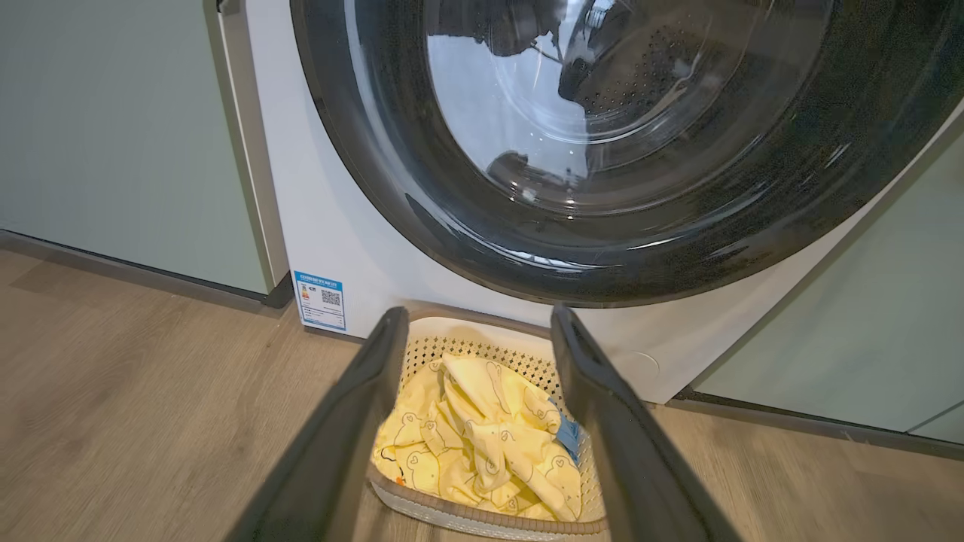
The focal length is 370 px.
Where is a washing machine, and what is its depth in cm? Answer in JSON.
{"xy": [611, 156], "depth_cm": 34.4}
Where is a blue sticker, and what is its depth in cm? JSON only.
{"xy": [319, 292], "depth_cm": 51.3}
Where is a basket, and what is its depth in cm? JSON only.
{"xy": [517, 348], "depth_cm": 50.7}
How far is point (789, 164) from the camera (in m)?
0.282
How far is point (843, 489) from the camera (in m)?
0.568
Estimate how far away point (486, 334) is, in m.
0.498
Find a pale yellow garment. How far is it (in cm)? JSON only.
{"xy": [470, 449], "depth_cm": 43.1}
